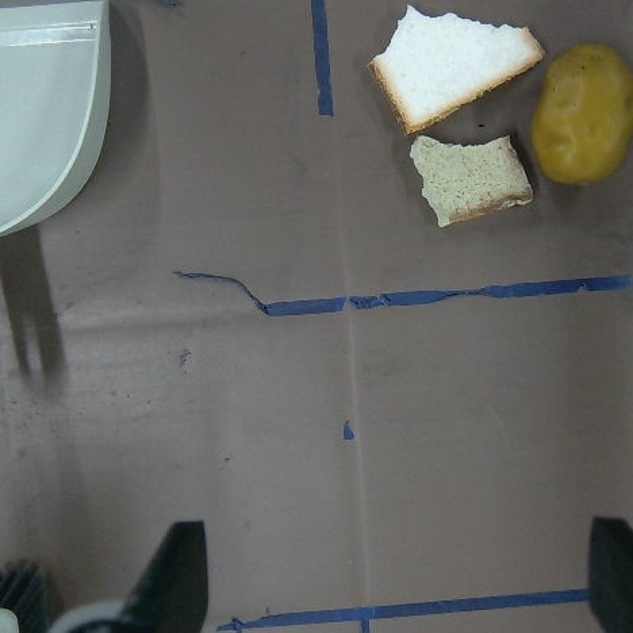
The left/right displacement of the white dustpan relative to the tool tip is 24.9 cm to the left.
Seen from the wrist camera, the white dustpan sits off the gripper axis vertically, at 18.4 cm up.
From the look of it, the white dustpan is 43.8 cm from the camera.
